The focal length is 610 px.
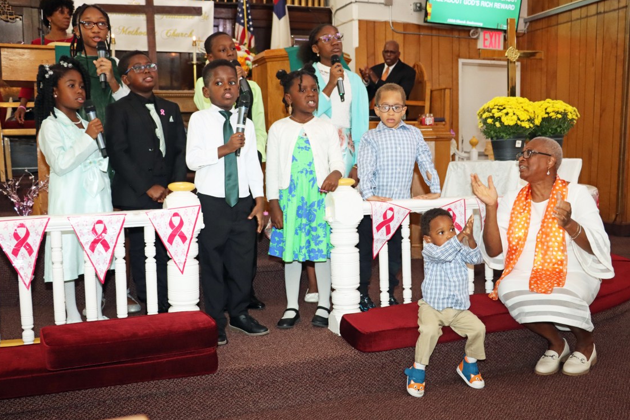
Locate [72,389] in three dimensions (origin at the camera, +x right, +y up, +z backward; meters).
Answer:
(-0.94, -0.70, -2.36)

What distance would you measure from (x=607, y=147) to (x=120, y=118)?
242 inches

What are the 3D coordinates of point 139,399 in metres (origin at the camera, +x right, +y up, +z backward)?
(-0.71, -0.76, -2.46)

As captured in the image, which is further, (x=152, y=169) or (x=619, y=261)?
(x=619, y=261)

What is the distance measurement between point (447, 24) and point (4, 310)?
6383mm

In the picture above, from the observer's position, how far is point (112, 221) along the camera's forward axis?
8.70 ft

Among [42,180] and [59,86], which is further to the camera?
[42,180]

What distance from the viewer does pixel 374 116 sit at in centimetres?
577

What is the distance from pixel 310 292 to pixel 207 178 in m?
1.19

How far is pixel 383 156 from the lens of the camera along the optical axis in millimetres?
3323

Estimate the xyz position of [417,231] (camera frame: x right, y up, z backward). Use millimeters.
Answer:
(834, -176, -4965)

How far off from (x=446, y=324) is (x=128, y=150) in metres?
1.77

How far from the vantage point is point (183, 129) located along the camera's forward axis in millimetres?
3314

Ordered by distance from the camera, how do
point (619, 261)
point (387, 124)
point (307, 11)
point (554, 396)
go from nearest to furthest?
point (554, 396) < point (387, 124) < point (619, 261) < point (307, 11)

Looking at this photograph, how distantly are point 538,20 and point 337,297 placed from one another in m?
6.80

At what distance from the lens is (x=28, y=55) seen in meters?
4.50

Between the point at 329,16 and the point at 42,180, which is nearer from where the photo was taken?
the point at 42,180

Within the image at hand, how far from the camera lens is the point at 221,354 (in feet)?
8.97

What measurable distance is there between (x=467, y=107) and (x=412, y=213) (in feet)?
13.1

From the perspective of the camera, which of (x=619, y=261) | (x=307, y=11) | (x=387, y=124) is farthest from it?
(x=307, y=11)

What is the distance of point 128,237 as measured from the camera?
3453mm

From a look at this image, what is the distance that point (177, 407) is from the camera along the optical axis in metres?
2.51

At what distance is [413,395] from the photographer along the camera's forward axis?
8.92 feet
